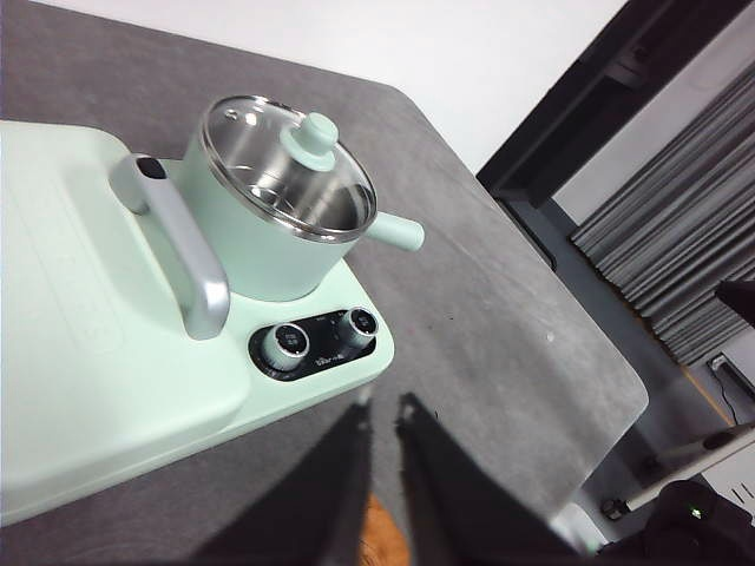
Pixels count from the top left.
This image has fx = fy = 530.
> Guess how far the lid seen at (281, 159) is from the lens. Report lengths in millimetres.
About 420 millimetres.
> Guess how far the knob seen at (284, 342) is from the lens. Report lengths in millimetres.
About 405 millimetres.
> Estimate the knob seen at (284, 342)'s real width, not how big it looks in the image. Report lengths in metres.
About 0.04 metres.
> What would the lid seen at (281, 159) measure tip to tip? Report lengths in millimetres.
About 155 millimetres.
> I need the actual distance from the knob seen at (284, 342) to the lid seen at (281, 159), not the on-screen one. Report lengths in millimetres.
About 143 millimetres.
